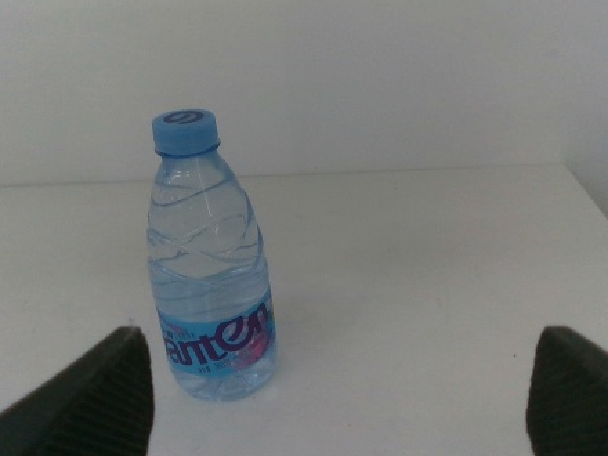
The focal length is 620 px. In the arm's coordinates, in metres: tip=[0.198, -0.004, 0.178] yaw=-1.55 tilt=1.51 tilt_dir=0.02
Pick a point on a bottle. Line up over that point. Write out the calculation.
Bottle: at (207, 268)
Where the gripper would land: below the picture
Gap right in the picture ~ -0.063 m
Gap up in the picture ~ 0.188 m
Picture right, in the arm's axes = (cos(yaw), sin(yaw)) = (cos(-1.55), sin(-1.55)) = (0.021, -1.000)
Picture up, in the arm's axes = (-sin(yaw), cos(yaw)) = (1.000, 0.021)
Move = gap right * picture right + gap up * picture up = -0.063 * (0.021, -1.000) + 0.188 * (1.000, 0.021) = (0.187, 0.067) m
Goal = tip + move = (0.198, -0.004) + (0.187, 0.067) = (0.385, 0.063) m
Distance to move = sqrt(0.187**2 + 0.067**2) = 0.199 m
Lined up to begin with (within 0.02 m)? 0.199 >= 0.02, so no
